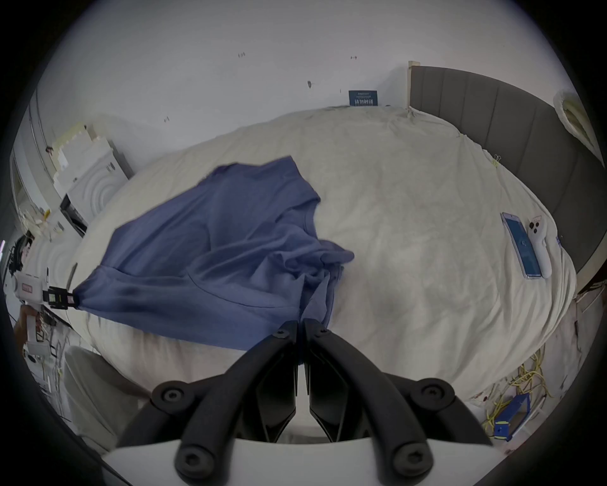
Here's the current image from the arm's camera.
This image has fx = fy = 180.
the camera and the point at column 362, row 151 more than 1 m apart?
1) Yes
2) No
Answer: 2)
What distance separates the point at column 363, row 238 from the point at column 235, row 322?
1) 0.115 m
2) 0.207 m
Answer: 2)
Work out how much farther the point at column 395, row 122 lies from the camera than the point at column 217, row 233 does.
1) 0.096 m
2) 0.062 m
3) 0.235 m
4) 0.150 m
Answer: 3)
Is the point at column 235, row 322 or the point at column 354, row 217 the nearer one?
1) the point at column 235, row 322
2) the point at column 354, row 217
Answer: 1)
